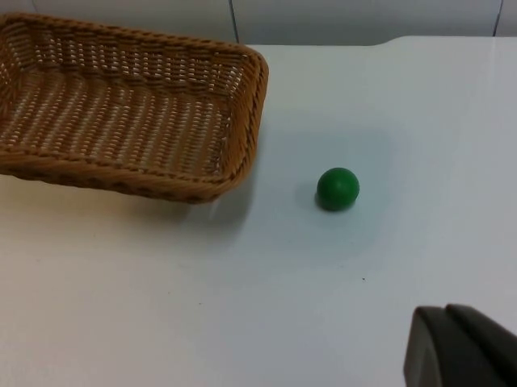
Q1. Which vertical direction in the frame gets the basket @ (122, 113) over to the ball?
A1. Down.

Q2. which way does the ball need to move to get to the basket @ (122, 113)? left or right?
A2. Left.

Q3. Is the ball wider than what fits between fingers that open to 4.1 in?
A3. No.

